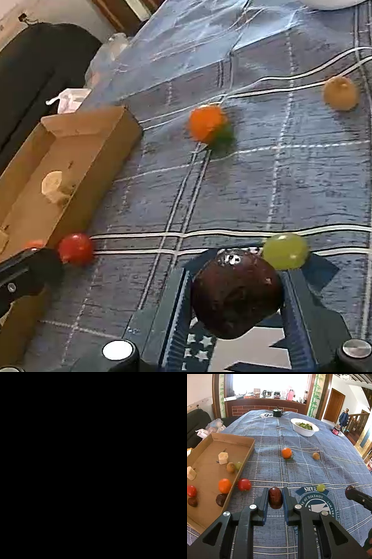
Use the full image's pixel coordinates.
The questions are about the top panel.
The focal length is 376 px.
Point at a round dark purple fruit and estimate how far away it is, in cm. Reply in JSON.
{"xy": [236, 295], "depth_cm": 11.2}
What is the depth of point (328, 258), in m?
0.205
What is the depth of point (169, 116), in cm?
39.6
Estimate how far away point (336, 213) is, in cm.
22.0
